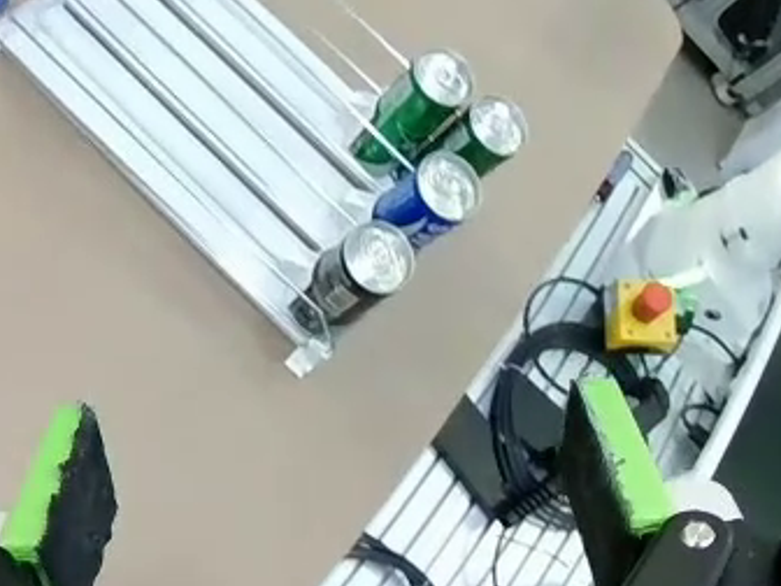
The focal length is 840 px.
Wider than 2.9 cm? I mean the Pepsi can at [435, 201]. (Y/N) Y.
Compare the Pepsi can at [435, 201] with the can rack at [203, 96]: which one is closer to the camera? Pepsi can
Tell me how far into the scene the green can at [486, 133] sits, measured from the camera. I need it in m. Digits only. 0.607
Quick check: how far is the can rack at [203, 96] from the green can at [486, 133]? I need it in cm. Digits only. 23.9
